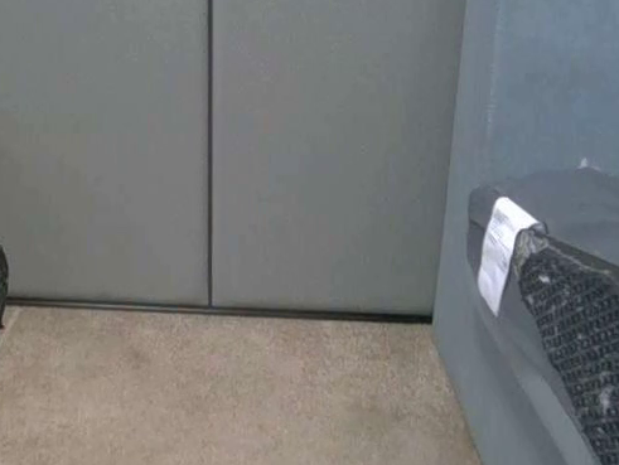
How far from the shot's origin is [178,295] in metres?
1.098

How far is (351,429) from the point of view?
0.948 meters

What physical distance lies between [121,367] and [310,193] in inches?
15.22

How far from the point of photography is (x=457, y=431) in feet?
3.198

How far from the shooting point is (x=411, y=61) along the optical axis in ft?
3.264

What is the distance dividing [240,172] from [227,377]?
0.258m

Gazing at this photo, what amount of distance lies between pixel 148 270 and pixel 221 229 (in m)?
0.144

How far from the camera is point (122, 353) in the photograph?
102.3cm

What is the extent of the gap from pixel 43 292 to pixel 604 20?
920 mm

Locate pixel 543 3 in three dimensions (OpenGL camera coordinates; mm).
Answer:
(283, 212, -817)

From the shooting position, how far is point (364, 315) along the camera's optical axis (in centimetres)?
119.3

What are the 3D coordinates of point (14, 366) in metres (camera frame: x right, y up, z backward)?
(-0.488, -0.166, -0.957)

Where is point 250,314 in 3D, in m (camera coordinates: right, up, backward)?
(-0.116, -0.116, -1.166)

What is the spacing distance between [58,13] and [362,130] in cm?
50.0

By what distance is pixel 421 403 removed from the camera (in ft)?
3.369

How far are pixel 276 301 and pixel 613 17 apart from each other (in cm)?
60.8

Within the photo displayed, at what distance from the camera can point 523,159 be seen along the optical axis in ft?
2.863

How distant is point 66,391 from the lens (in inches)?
36.37
